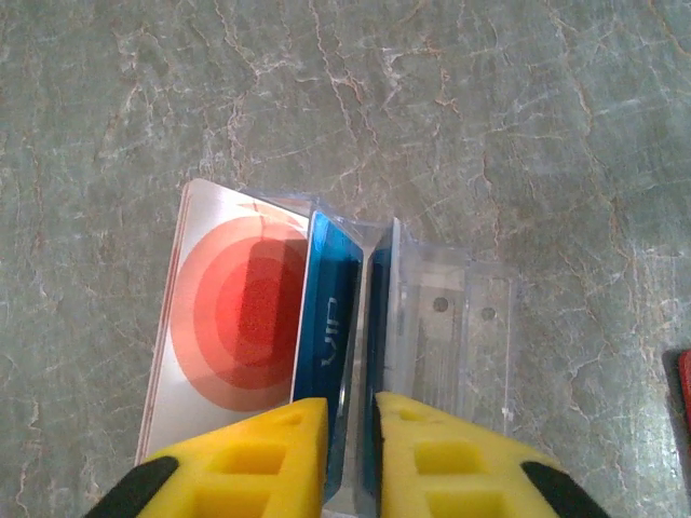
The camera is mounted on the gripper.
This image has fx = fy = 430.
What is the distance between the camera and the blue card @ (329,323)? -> 12.7 centimetres
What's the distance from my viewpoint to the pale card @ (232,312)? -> 11.0 centimetres
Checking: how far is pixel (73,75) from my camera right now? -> 25.0 centimetres
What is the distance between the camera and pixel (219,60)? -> 24.1 centimetres
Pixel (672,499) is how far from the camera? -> 17.7 centimetres
